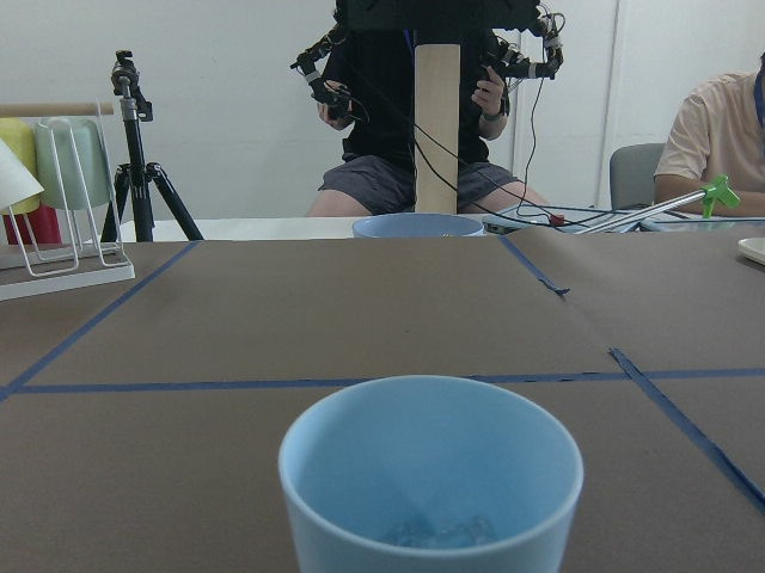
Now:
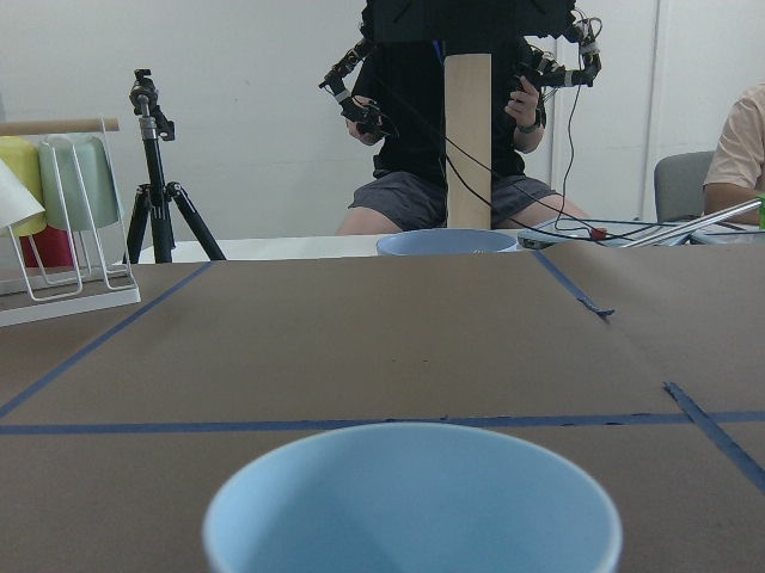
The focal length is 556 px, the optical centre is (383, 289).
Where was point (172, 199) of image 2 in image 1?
[152, 180]
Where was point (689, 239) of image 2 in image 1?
[638, 226]
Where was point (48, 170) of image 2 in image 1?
[45, 151]
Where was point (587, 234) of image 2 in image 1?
[546, 220]
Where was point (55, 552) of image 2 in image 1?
[111, 482]
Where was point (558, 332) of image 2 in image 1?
[522, 307]
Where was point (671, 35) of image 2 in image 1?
[629, 29]
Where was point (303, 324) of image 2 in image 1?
[293, 299]
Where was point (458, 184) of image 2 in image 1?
[426, 169]
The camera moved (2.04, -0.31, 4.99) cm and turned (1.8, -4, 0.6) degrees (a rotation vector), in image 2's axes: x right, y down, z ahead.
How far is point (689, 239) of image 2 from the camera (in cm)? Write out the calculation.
Match in image 1: (638, 226)
Lens distortion: small
With the camera's turn undone = (638, 226) rotated by (-1.8, 4, -0.6) degrees = (685, 239)
Shift in x = 685 − 689 = -4 px, too small to triangulate
Depth by eye ≈ 107.5 cm
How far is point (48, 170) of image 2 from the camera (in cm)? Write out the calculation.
Match in image 1: (45, 151)
Lens distortion: small
With the camera's turn undone = (45, 151) rotated by (-1.8, 4, -0.6) degrees = (97, 177)
Shift in x = 97 − 48 = 49 px
Pixels from centre = 97 − 383 = -286 px
Depth = (focal length × move right − pixels from centre × move ahead) ÷ shift = (556 × 2.04 − (-286) × 4.99) ÷ 49 = (1134.24 − (-1427.14)) ÷ 49 = 2561.38 ÷ 49 = 52.3 cm
